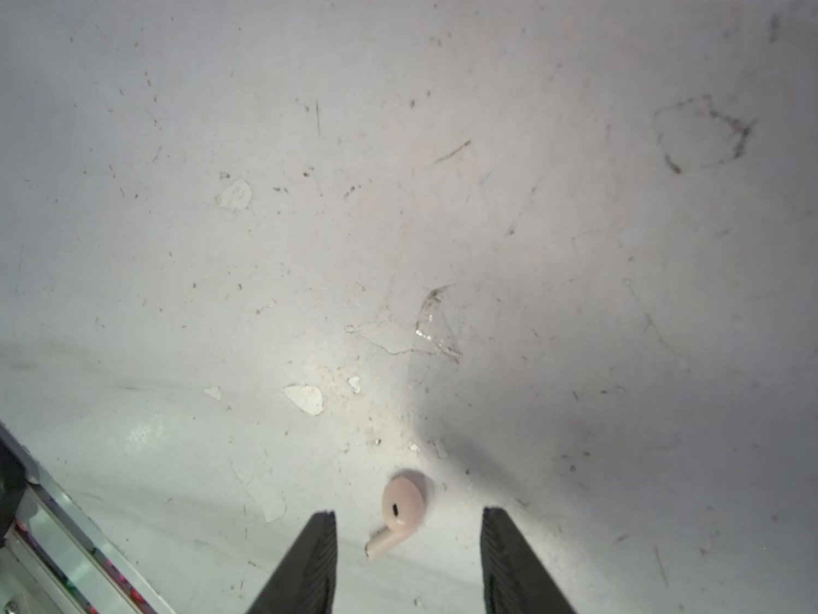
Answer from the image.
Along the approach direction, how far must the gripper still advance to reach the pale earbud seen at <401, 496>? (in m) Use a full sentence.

Looking down the gripper's axis, the fingertips are behind the pale earbud seen at <401, 496> by 0.032 m.

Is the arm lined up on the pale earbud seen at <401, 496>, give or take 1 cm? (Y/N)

N

